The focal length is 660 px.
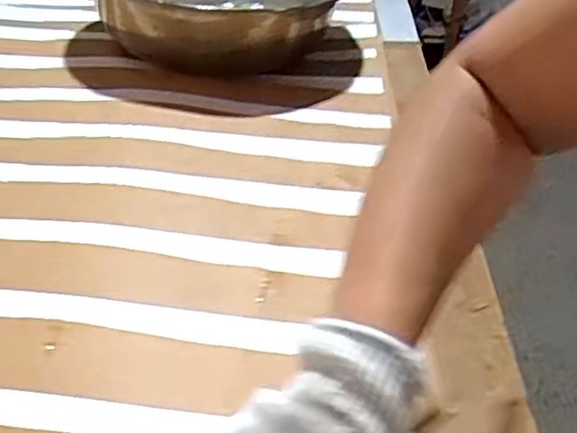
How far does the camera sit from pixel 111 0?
79.4 centimetres

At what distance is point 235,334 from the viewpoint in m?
0.487

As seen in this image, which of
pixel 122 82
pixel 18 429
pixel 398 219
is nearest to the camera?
pixel 398 219

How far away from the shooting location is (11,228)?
56.3 centimetres

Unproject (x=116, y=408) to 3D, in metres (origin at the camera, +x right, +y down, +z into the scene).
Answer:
(-0.111, 0.124, 0.422)

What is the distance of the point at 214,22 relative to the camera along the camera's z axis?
30.02 inches

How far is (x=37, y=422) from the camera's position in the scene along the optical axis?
1.352 ft

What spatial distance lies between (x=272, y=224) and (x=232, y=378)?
6.90 inches

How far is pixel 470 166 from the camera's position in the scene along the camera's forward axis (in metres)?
0.371

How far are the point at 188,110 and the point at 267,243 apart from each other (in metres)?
0.247

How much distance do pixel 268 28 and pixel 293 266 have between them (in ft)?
1.236

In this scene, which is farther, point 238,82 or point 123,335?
point 238,82

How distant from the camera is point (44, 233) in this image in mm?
560

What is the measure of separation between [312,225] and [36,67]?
472 mm

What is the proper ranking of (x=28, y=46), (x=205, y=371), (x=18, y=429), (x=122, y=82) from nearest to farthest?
(x=18, y=429), (x=205, y=371), (x=122, y=82), (x=28, y=46)

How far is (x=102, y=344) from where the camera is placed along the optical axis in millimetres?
471

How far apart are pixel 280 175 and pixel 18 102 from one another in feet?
1.101

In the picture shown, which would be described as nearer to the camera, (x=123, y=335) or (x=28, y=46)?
(x=123, y=335)

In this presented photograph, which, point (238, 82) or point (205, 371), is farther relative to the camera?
point (238, 82)

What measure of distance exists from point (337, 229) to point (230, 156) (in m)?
0.159

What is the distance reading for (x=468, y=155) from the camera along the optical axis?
373 millimetres

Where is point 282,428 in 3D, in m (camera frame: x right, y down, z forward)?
(-0.003, 0.095, 0.299)

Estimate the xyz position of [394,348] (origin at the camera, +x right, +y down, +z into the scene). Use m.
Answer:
(0.049, 0.061, 0.311)
